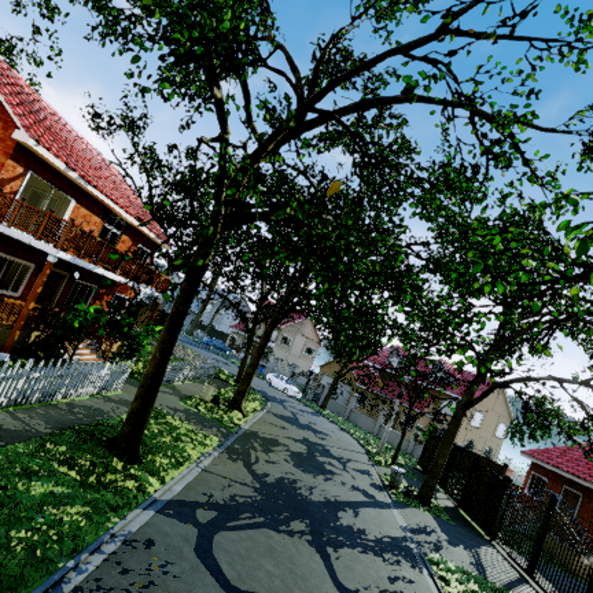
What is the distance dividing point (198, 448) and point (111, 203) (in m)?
11.5

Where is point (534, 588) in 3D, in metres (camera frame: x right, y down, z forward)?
(7.66, 9.44, 14.84)

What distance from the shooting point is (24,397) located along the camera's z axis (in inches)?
418

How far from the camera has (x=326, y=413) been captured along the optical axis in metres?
39.2

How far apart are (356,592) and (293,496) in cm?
444

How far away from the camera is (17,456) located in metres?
8.19

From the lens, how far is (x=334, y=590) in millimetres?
8890

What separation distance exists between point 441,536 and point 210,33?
17323 mm

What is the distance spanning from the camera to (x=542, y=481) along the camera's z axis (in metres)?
27.0

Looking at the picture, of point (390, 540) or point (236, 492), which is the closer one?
point (236, 492)

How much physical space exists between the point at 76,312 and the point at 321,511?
11.2 meters

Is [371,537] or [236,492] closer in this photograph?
[236,492]

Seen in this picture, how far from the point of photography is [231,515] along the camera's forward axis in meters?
10.2

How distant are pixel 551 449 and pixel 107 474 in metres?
28.3

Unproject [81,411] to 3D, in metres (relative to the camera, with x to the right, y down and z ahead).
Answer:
(-6.09, 3.23, 12.16)

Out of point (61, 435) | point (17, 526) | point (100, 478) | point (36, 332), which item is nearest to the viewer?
point (17, 526)

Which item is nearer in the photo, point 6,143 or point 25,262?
point 6,143

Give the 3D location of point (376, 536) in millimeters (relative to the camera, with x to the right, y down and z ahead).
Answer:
(2345, 7124, 13360)

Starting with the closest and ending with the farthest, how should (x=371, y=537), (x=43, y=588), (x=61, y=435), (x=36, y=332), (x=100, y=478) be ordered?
(x=43, y=588), (x=100, y=478), (x=61, y=435), (x=371, y=537), (x=36, y=332)

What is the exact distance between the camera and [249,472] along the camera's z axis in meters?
13.8

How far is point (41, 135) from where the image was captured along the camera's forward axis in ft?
48.7

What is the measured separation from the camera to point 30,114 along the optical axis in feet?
49.6

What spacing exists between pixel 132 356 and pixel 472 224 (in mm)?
18396
